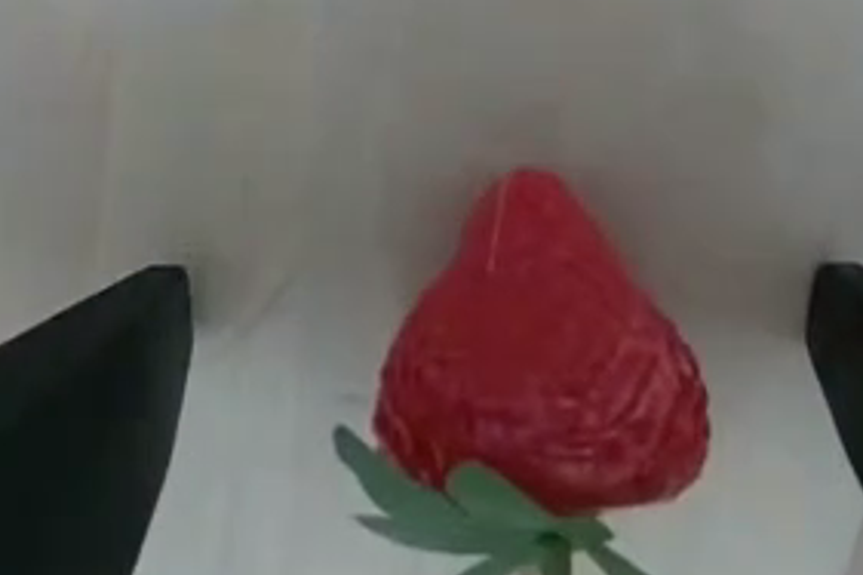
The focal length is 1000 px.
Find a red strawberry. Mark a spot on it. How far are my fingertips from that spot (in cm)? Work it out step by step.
Where the fingertips would meet: pixel (511, 318), depth ≈ 11.0 cm
Red strawberry: pixel (545, 385), depth ≈ 8.3 cm
Ahead = object depth − fingertip depth = 8.3 − 11.0 = -2.7 cm
Right of the fingertips ≈ 0.0 cm
Down from the fingertips ≈ 0.1 cm
Distance = √(ahead² + right² + down²) = √((-2.7)² + 0.0² + 0.1²) = 2.7 cm
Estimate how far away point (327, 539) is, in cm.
11.9
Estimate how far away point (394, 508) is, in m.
0.090
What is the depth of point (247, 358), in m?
0.113
